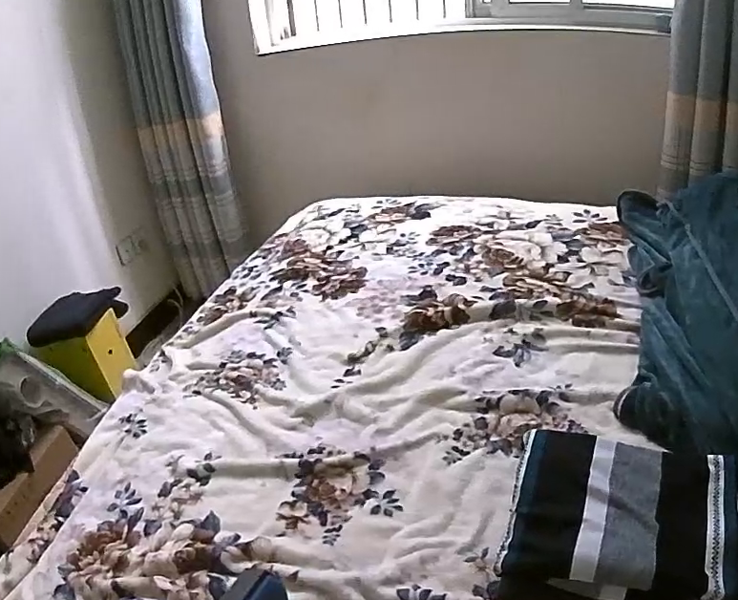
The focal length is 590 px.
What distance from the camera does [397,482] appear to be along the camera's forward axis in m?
0.856

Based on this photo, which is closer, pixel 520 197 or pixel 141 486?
pixel 141 486

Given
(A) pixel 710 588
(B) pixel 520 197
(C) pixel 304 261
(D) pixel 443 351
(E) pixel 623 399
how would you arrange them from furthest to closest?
(B) pixel 520 197
(C) pixel 304 261
(D) pixel 443 351
(E) pixel 623 399
(A) pixel 710 588

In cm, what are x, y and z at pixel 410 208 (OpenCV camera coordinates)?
(11.1, -26.2, 167.4)

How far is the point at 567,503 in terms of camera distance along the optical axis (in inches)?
26.22

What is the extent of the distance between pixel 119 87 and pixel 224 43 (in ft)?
1.551

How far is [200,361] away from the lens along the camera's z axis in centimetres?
126.2

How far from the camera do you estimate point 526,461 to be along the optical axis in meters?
0.731

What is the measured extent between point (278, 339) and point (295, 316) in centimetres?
8.0

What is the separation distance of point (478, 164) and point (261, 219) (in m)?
0.937

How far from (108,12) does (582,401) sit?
7.154ft

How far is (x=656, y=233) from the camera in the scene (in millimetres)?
1182

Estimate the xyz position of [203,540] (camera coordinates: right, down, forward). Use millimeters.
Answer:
(-270, 347, 820)

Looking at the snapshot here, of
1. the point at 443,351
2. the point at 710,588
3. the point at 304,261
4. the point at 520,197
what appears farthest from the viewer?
the point at 520,197

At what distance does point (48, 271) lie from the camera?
6.451 feet

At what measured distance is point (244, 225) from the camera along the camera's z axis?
234.8 cm

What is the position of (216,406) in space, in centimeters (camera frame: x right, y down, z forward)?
(-30.3, 19.3, 110.2)

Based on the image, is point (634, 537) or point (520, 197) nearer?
point (634, 537)

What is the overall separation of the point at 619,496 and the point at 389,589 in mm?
325

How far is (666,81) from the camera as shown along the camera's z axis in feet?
4.764

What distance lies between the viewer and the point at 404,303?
125.5 cm

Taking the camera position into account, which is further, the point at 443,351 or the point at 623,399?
the point at 443,351

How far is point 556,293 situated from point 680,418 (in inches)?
17.12
